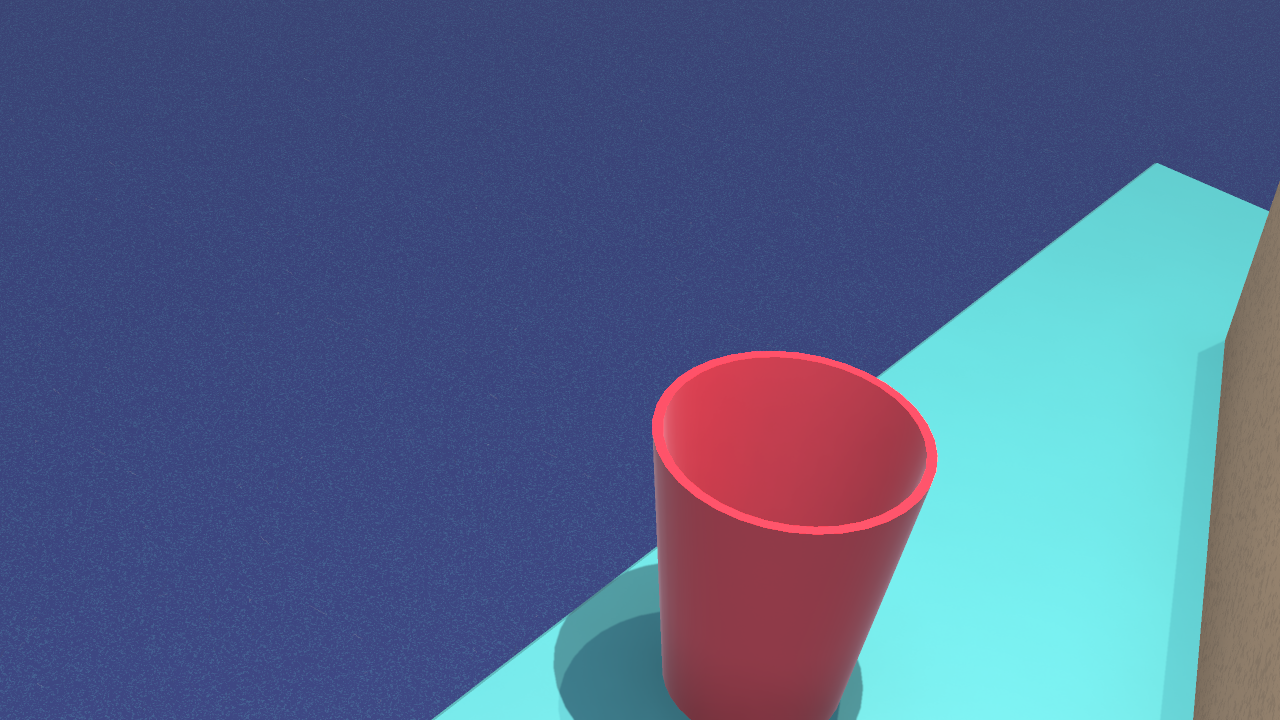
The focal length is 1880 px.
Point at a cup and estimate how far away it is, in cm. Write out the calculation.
Position in the image: (770, 582)
Opposite edges: (657, 535), (909, 535)
Size in pixels = 909 - 657 = 252 px
Physical size ~ 7.1 cm
Depth = focal length * physical size / size in pixels = 1880 * 7.1 / 252 = 53.0 cm
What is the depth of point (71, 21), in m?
2.810
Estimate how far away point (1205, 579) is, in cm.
63.7
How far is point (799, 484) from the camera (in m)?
0.577
